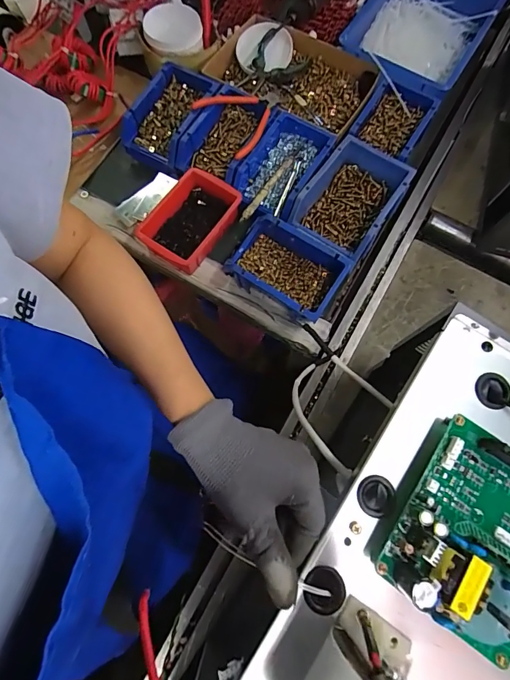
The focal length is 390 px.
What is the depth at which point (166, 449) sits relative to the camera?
0.40 m

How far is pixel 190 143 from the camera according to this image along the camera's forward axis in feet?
1.92

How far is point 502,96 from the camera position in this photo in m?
0.68

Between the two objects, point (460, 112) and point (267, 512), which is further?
point (460, 112)

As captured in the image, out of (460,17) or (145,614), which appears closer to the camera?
(145,614)

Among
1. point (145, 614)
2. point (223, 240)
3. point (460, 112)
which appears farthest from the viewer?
point (460, 112)

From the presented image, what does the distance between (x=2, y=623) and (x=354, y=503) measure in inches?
8.87

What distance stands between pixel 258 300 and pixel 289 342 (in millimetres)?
79

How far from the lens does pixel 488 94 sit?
0.71m

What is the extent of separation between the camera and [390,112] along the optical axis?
1.986 ft

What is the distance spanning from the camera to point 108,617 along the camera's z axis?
0.36 m

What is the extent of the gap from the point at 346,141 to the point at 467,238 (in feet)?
0.91

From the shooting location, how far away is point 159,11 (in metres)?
0.61

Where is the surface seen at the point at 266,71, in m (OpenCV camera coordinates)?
(0.020, -0.477, 0.648)

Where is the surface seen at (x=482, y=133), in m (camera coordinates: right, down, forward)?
(0.429, -0.391, 0.684)

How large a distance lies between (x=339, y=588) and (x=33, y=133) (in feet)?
1.27

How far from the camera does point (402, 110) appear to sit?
609mm

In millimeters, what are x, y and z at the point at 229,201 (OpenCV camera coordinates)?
(-38, -216, 584)

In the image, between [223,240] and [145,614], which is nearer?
[145,614]

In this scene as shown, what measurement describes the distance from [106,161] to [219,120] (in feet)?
0.67

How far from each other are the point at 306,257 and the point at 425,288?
20.4cm

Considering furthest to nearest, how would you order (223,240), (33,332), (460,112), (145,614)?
(460,112), (223,240), (145,614), (33,332)

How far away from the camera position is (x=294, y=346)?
0.57 metres
